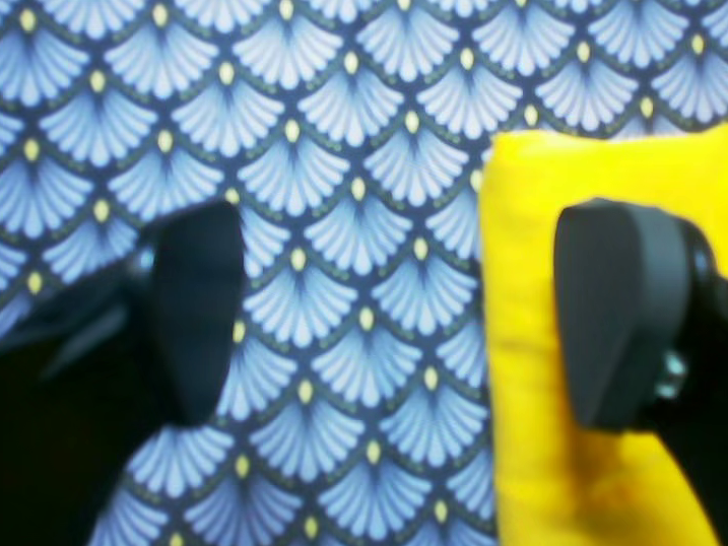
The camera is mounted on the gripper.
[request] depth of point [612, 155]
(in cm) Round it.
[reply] It's roughly 13 cm from the lens.
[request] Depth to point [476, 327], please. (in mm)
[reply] I'd estimate 167 mm.
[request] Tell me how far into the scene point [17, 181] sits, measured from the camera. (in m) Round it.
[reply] 0.17 m.
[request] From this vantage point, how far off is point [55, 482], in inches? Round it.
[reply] Roughly 3 in.
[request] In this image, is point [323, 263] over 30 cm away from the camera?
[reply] no
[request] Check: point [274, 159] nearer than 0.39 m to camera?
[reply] yes
